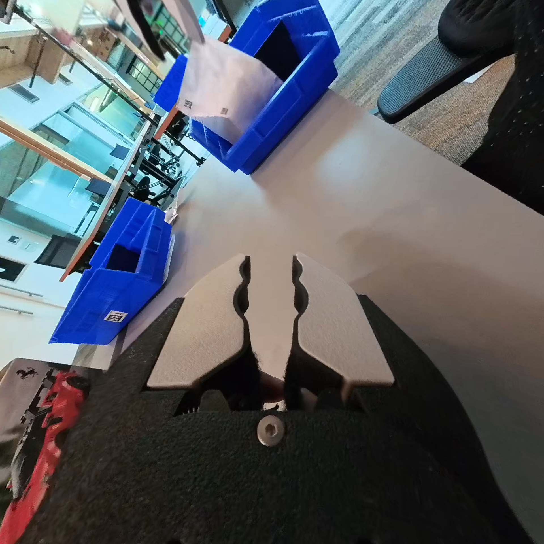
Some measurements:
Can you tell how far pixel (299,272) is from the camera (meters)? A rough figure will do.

approx. 0.11 meters

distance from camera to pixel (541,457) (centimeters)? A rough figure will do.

approx. 9 centimeters

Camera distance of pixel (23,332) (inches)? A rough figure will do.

approx. 140 inches

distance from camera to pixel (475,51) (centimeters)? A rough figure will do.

approx. 23 centimeters

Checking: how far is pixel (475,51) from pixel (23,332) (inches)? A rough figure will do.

approx. 212 inches

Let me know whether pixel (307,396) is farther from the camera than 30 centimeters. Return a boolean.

false

